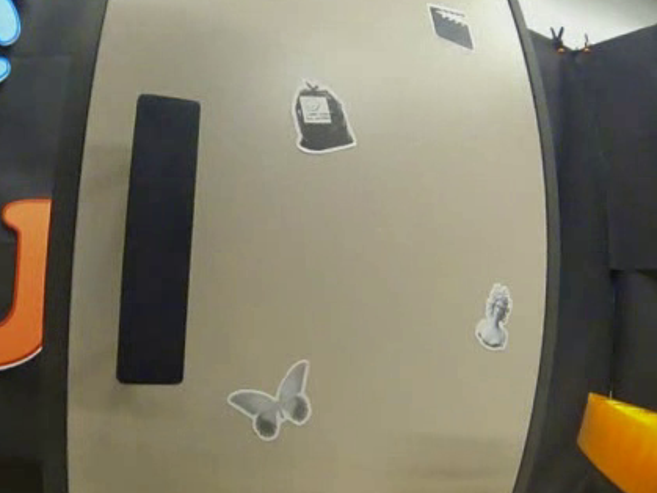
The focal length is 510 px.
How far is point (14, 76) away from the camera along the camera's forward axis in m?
0.637

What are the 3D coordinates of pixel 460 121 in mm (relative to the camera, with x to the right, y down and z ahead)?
(98, -101, 344)

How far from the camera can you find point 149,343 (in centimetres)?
22.2

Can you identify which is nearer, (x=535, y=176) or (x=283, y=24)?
(x=283, y=24)

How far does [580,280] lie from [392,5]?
2.994 feet

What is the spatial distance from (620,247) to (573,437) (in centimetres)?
49.1

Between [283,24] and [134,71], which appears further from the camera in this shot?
[283,24]

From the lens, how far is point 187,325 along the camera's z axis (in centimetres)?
23.2

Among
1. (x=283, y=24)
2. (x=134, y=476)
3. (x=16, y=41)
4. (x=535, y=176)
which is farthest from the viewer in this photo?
(x=16, y=41)

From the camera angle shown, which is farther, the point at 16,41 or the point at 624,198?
the point at 624,198

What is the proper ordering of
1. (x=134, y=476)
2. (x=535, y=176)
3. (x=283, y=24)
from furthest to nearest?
1. (x=535, y=176)
2. (x=283, y=24)
3. (x=134, y=476)

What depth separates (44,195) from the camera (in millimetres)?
620

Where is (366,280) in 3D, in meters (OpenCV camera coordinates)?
(0.022, 0.021, 0.287)

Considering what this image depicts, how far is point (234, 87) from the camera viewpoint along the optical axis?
26.3cm

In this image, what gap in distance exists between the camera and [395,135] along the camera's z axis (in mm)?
312

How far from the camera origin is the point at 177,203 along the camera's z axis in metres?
0.238

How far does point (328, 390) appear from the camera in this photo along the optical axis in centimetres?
26.7

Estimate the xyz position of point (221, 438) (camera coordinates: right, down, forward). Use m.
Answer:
(-0.051, 0.111, 0.234)

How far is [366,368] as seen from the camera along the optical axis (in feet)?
0.923

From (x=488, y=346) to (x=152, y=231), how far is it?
23.9 centimetres

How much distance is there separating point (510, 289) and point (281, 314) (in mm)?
183

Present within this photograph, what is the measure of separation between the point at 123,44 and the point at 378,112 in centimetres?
15.9

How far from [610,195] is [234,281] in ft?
3.795
